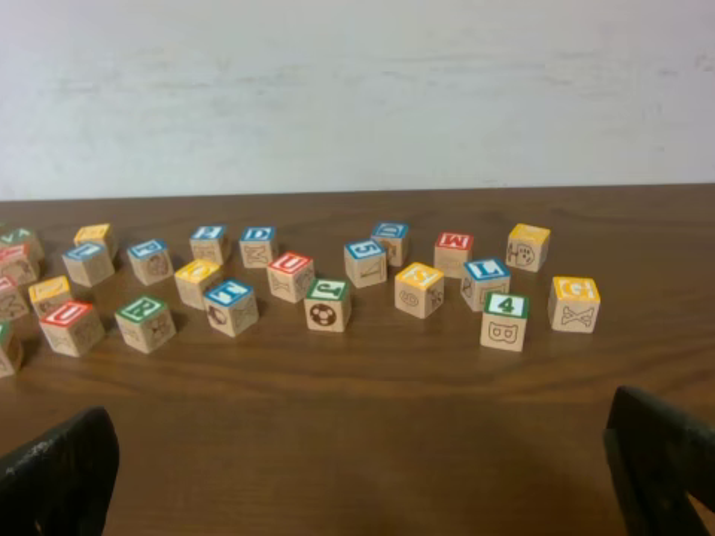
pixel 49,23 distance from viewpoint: 54 cm
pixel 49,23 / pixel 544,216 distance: 60 cm
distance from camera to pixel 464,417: 31 cm
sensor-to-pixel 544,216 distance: 54 cm
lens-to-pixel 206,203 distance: 62 cm
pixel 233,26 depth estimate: 53 cm
